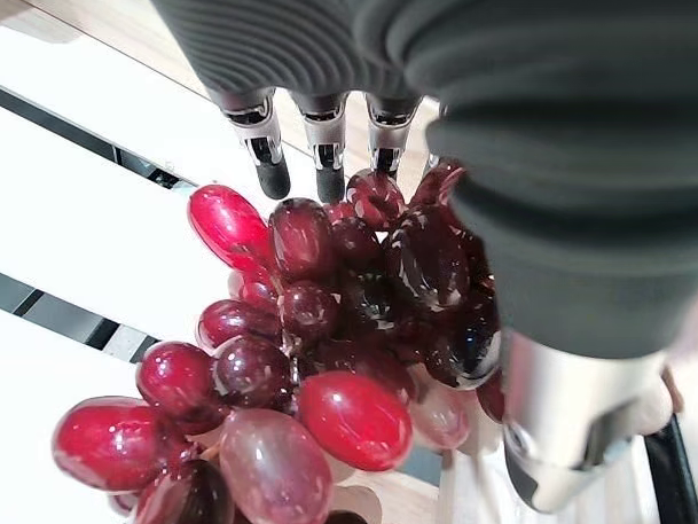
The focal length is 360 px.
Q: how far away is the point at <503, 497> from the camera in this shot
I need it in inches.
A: 4.0 inches
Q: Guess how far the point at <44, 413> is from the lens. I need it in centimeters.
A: 11.4 centimeters
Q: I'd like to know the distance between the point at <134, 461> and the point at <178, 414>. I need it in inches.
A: 0.5 inches
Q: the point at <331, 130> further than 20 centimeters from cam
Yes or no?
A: No
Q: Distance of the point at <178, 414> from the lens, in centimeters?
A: 8.1 centimeters
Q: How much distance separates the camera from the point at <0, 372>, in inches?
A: 4.6 inches
